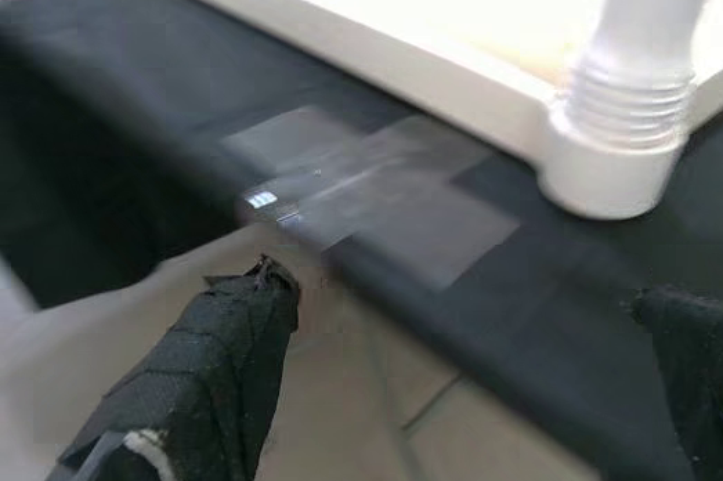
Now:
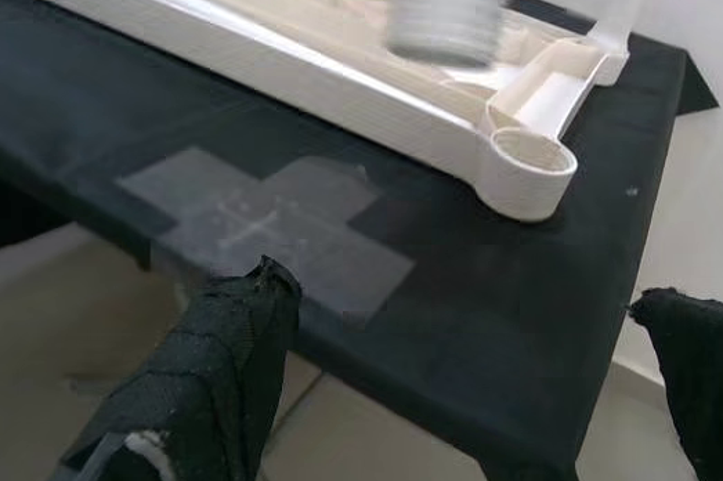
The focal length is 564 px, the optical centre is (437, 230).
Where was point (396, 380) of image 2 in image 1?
[474, 350]
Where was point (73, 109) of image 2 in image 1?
[205, 76]
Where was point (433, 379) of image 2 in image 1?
[518, 353]
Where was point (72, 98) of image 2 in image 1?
[206, 67]
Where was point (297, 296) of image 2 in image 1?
on the gripper
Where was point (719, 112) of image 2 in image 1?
out of view
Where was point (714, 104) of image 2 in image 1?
out of view
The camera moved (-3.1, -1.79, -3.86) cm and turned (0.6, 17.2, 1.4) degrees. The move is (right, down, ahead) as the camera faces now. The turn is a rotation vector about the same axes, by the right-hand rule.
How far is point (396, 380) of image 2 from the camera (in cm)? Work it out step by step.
Match in image 1: (474, 350)
Lens distortion: small
With the camera's turn undone = (474, 350) rotated by (-0.6, -17.2, -1.4) degrees = (305, 360)
Shift in x = 305 − 396 = -91 px
Pixels from centre = 305 − 437 = -132 px
Depth = (focal length × move right − pixels from centre × move ahead) ÷ shift = (564 × (-3.1) − (-132) × (-3.86)) ÷ (-91) = (-1748.4 − 509.52) ÷ (-91) = -2257.92 ÷ (-91) = 24.8 cm
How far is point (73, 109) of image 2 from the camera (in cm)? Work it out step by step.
Match in image 1: (205, 76)
Lens distortion: small
With the camera's turn undone = (205, 76) rotated by (-0.6, -17.2, -1.4) degrees = (-32, 61)
Shift in x = -32 − 73 = -105 px
Pixels from centre = -32 − 437 = -469 px
Depth = (focal length × move right − pixels from centre × move ahead) ÷ shift = (564 × (-3.1) − (-469) × (-3.86)) ÷ (-105) = (-1748.4 − 1810.34) ÷ (-105) = -3558.74 ÷ (-105) = 33.9 cm
